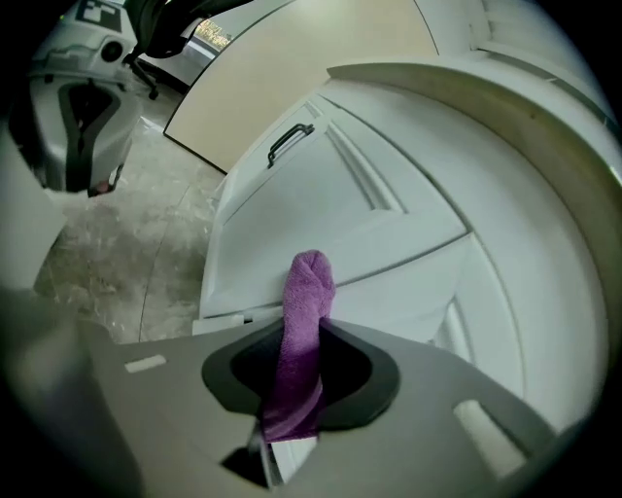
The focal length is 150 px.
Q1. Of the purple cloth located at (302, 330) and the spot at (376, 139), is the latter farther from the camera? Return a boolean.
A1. true

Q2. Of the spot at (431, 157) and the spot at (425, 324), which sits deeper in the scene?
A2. the spot at (431, 157)

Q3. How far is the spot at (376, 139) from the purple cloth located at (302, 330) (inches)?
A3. 7.9 in

